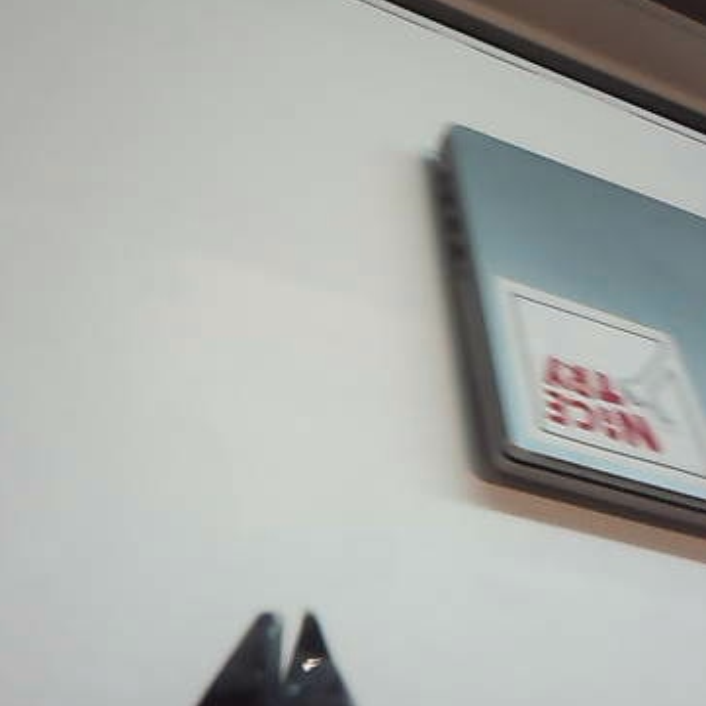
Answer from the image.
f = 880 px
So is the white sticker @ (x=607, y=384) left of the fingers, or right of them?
Right
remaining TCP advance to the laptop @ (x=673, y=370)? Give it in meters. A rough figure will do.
About 0.25 meters
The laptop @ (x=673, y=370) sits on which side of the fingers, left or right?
Right
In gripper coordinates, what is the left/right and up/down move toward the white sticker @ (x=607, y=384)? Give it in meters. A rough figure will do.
Right: 0.10 meters, down: 0.12 meters
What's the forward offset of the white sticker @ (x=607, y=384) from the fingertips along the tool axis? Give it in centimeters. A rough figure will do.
About 23 centimeters
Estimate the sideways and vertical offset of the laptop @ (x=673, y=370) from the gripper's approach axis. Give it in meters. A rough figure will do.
Right: 0.13 meters, down: 0.13 meters
